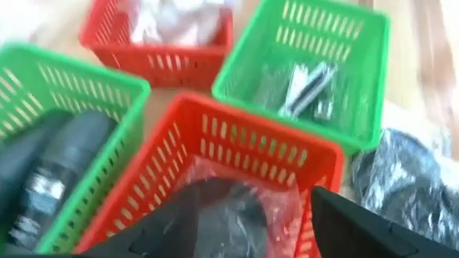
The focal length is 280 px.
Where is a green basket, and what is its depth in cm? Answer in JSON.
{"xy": [307, 29], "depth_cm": 27.6}
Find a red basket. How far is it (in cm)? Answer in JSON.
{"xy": [206, 129], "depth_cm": 19.7}
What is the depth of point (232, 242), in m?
0.166
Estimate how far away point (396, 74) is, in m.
0.293
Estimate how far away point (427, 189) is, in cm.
20.9
